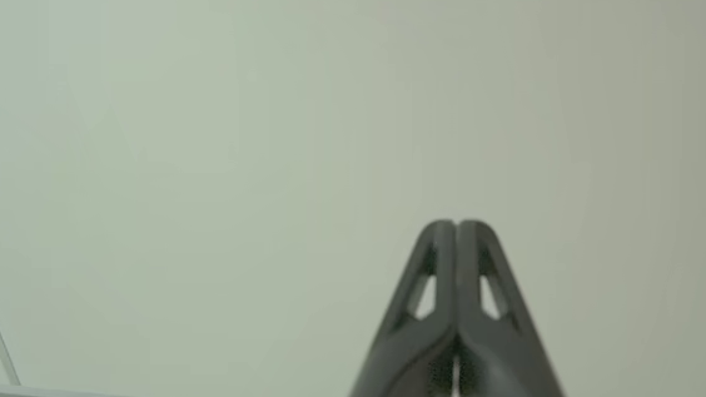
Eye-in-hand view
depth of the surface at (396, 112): 0.74 m
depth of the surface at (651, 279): 0.78 m
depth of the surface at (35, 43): 0.77 m
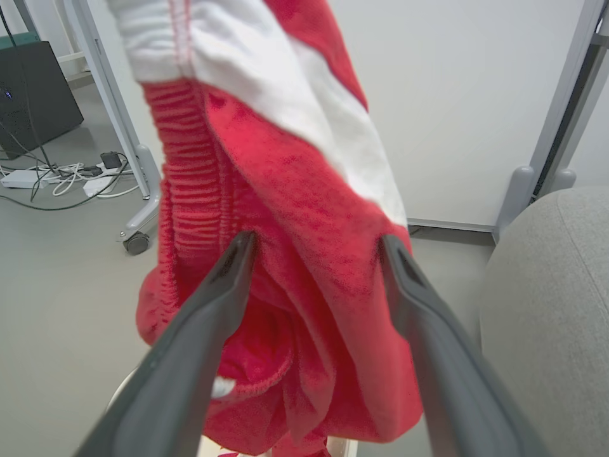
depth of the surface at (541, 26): 0.47 m
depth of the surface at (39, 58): 1.62 m
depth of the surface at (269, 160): 0.09 m
